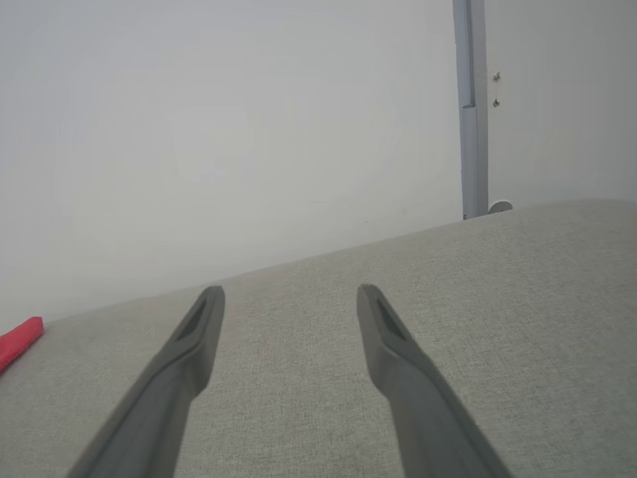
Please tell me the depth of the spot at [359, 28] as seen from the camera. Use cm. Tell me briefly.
The z-distance from the camera to the spot at [359, 28] is 48.6 cm.

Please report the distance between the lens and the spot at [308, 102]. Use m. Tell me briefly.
From the viewpoint of this photo, the spot at [308, 102] is 0.522 m away.

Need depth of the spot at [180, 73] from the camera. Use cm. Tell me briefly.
The camera sees the spot at [180, 73] at a depth of 48.7 cm.

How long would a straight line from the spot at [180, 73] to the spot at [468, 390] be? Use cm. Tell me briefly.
Taking depth into account, the spot at [180, 73] and the spot at [468, 390] are 54.6 cm apart.

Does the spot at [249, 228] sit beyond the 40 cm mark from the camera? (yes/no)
yes

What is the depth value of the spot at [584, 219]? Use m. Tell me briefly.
The spot at [584, 219] appears at a camera distance of 0.374 m.

